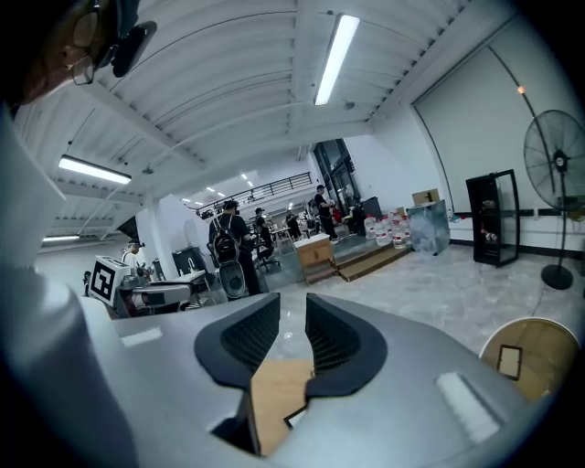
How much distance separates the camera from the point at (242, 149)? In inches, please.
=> 96.6 in.
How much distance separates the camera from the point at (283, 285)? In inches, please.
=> 106.5 in.
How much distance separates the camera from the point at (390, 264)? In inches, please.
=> 80.3 in.
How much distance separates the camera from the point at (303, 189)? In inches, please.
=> 221.7 in.
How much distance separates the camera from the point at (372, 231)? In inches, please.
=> 111.2 in.
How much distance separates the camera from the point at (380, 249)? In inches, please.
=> 95.8 in.
